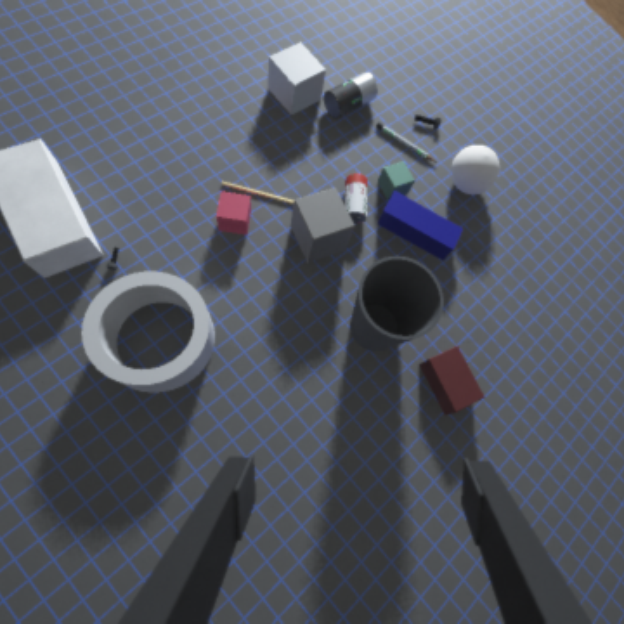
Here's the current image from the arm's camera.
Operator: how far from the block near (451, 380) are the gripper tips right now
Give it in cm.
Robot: Something like 30.8 centimeters.
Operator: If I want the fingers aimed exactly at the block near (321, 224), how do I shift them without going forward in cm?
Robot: 3.9 centimeters to the left and 7.5 centimeters up should do it.
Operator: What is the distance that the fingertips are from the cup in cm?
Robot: Estimated at 32.1 centimeters.
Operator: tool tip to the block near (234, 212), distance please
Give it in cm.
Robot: Looks like 35.9 centimeters.
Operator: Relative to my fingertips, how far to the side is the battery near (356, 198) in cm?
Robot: Estimate: 0.5 centimeters to the left.
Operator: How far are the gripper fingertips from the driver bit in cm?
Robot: The driver bit is 40.4 centimeters away.
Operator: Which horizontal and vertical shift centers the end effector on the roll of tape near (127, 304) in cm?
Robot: 21.5 centimeters to the left and 0.3 centimeters up should do it.
